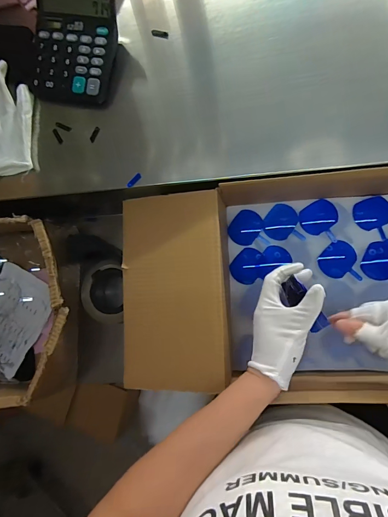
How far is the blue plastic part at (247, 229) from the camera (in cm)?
53.8
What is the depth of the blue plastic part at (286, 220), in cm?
52.9
